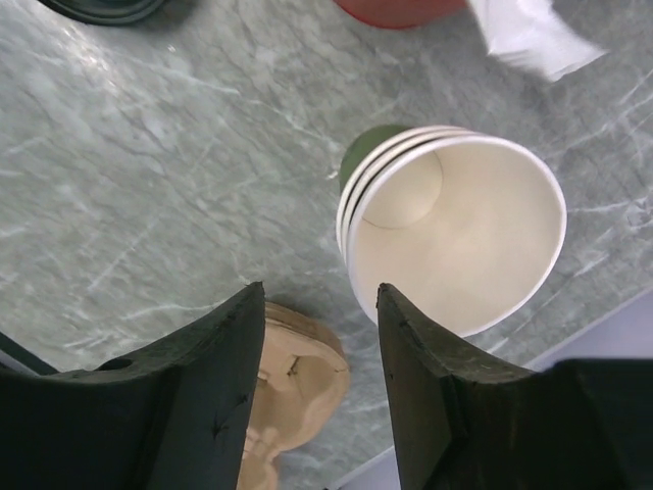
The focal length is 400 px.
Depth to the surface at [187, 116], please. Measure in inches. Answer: 10.3 in.
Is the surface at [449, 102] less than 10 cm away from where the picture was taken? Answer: Nope.
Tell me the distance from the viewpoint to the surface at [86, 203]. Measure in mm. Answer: 278 mm.
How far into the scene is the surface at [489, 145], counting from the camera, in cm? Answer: 15.0 cm.
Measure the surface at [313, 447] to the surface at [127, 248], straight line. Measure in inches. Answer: 10.2 in.
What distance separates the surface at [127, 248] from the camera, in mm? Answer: 294 mm.
